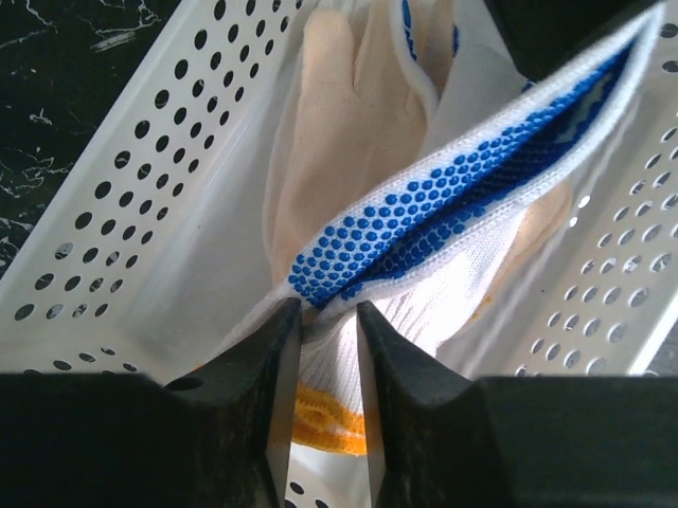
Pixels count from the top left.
Tell me if pixel (520, 293) is farther away than pixel (148, 124).
(A) Yes (B) No
(A)
Tell me if pixel (121, 306) is farther away than pixel (72, 230).
(A) No (B) Yes
(B)
Tell me if pixel (273, 332) is farther away than pixel (236, 284).
(A) Yes (B) No
(B)
Compute the depth of pixel (105, 131) in camera coordinates.
(A) 27.2 inches (B) 6.1 inches (C) 16.5 inches (D) 10.0 inches
(B)
How far is pixel (236, 284) from pixel (105, 131)?
(A) 1.7 inches (B) 2.6 inches (C) 4.1 inches
(C)
